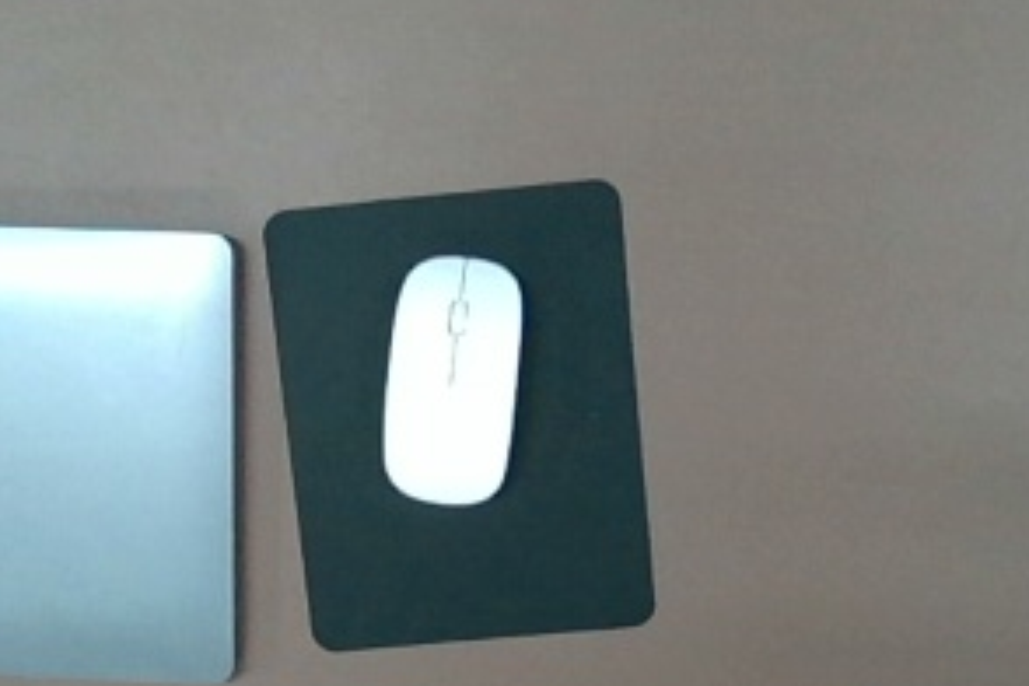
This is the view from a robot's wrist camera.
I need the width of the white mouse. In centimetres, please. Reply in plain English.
Probably around 5.8 cm.
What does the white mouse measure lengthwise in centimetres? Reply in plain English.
Estimated 11.1 cm.
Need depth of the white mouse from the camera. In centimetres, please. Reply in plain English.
About 60.6 cm.
